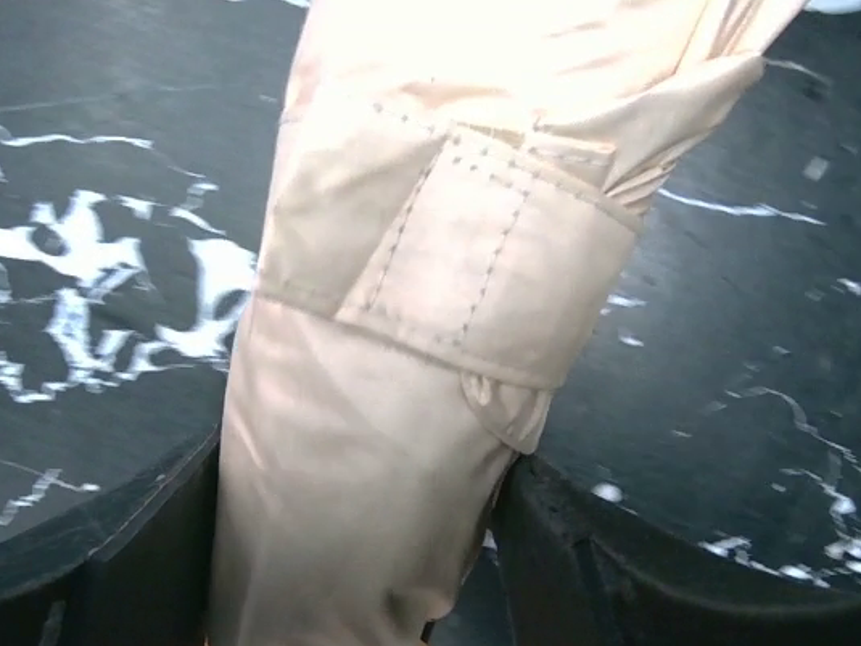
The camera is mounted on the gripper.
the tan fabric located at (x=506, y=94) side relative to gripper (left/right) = right
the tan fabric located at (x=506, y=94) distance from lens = 9.2 centimeters
